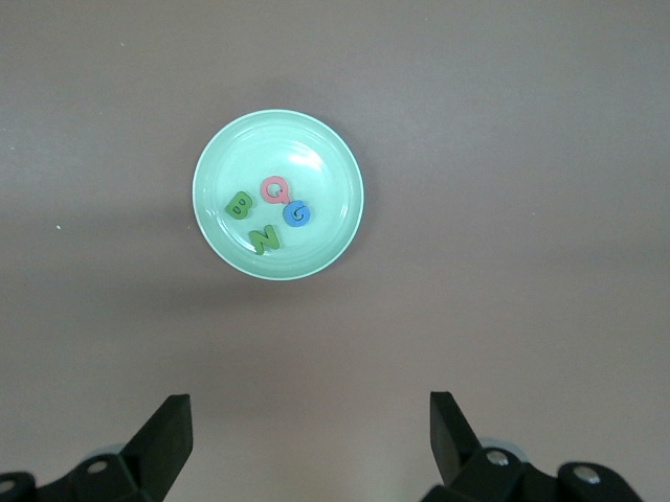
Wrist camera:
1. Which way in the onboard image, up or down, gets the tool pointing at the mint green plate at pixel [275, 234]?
up
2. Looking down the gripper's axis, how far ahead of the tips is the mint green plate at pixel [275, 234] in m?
0.345
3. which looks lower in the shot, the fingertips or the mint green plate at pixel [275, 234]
the fingertips
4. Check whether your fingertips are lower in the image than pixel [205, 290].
yes
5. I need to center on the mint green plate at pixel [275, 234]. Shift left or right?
left
